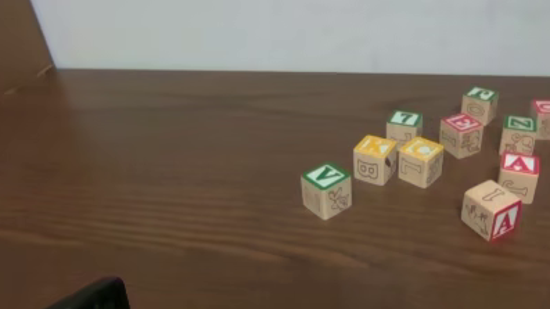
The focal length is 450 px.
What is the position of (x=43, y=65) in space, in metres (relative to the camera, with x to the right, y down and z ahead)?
(-0.338, -0.132, 0.715)

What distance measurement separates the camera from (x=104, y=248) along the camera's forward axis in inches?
14.55

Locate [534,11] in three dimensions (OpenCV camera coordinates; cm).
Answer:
(31.8, -17.6, 50.9)

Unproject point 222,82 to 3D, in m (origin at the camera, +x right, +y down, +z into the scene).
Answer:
(-0.069, -0.098, 0.625)

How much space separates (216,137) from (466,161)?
0.26 meters

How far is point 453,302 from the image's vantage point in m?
0.28

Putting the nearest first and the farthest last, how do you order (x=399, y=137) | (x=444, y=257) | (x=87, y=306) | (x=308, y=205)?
1. (x=87, y=306)
2. (x=444, y=257)
3. (x=308, y=205)
4. (x=399, y=137)

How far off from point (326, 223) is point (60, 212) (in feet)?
0.76

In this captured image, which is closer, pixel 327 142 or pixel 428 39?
pixel 327 142

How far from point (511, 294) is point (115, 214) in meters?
0.32

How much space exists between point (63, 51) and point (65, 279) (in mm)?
472

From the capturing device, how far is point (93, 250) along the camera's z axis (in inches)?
14.56

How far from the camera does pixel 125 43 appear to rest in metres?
0.68

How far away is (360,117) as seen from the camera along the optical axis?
0.50m

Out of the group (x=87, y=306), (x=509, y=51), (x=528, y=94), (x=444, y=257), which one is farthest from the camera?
(x=509, y=51)

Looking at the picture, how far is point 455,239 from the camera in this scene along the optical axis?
325mm

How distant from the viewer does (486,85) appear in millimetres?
537

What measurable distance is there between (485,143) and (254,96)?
0.29 metres

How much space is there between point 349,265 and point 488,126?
0.24m

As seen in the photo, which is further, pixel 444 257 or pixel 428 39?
pixel 428 39

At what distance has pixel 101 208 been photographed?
41.5cm

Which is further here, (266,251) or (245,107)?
(245,107)

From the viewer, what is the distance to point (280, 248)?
343 millimetres
